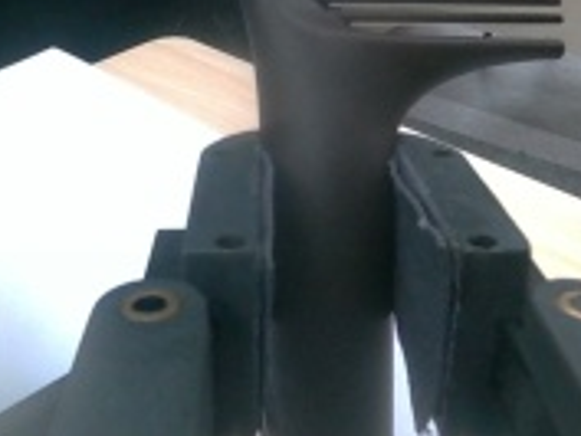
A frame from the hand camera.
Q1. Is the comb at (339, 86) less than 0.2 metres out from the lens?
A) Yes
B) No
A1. A) Yes

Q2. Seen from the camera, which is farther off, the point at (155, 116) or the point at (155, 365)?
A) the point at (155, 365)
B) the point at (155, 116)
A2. B) the point at (155, 116)

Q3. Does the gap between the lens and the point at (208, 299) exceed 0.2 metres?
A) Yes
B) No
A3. B) No

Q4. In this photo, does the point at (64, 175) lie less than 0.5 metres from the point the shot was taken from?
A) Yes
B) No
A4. A) Yes

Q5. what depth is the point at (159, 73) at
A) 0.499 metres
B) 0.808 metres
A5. A) 0.499 metres

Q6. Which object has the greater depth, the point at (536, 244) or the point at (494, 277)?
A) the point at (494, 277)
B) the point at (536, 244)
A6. B) the point at (536, 244)

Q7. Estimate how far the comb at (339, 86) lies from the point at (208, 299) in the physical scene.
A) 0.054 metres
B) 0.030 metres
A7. B) 0.030 metres

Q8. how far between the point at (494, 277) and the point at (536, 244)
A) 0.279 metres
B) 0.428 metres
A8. A) 0.279 metres

